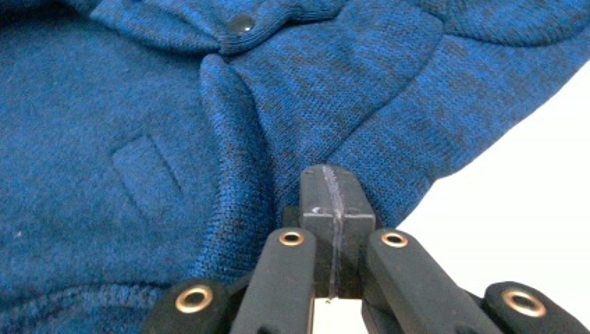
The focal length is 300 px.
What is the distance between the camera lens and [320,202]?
0.266ft

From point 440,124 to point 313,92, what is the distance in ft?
0.16

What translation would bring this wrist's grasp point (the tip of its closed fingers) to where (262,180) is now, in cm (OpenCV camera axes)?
(-2.0, -0.2, -1.1)

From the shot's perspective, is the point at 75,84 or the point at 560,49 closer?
the point at 560,49

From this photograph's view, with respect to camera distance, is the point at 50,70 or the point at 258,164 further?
the point at 50,70

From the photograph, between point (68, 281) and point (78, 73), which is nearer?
point (68, 281)

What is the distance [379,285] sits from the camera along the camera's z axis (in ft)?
0.21

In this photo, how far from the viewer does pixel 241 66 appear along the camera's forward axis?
139 millimetres

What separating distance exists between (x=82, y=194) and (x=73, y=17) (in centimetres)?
13.1

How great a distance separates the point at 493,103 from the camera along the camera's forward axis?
11.7 cm

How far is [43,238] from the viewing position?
0.314ft

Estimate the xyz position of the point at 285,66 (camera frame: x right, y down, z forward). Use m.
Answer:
(-0.004, -0.045, 0.134)

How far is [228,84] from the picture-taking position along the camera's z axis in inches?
4.80

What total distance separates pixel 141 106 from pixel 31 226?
6.1 centimetres

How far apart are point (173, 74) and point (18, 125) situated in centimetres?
6.8

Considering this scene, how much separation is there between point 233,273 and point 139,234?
1.31 inches

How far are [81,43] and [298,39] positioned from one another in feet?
0.40

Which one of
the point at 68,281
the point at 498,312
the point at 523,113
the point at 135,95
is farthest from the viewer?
the point at 135,95

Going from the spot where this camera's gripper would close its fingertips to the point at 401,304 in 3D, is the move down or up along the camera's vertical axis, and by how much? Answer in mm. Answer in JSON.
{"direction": "down", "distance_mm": 18}

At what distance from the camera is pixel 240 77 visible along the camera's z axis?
0.13 m

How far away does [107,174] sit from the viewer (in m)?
0.11

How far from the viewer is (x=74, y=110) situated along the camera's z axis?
13.4 centimetres

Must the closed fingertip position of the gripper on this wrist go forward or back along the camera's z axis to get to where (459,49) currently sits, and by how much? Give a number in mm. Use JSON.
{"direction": "forward", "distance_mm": 19}

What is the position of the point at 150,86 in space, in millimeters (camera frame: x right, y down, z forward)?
(-68, -38, 143)

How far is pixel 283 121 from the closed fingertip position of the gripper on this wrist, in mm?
28

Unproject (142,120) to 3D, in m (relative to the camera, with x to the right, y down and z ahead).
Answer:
(-0.064, -0.020, 0.127)

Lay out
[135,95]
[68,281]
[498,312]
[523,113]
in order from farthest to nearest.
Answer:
1. [135,95]
2. [523,113]
3. [68,281]
4. [498,312]
